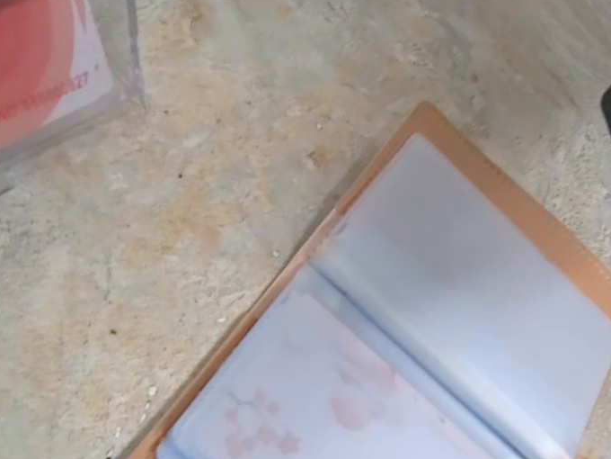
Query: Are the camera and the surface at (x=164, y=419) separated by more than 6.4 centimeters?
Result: Yes.
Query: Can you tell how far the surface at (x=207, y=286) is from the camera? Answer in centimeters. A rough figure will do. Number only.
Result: 16
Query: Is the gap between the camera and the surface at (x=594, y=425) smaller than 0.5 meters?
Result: Yes.
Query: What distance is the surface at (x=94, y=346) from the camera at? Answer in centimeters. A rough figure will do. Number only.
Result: 14
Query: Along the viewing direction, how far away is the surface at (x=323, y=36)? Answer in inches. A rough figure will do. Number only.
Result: 9
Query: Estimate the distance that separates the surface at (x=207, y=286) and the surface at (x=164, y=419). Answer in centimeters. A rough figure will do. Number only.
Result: 4
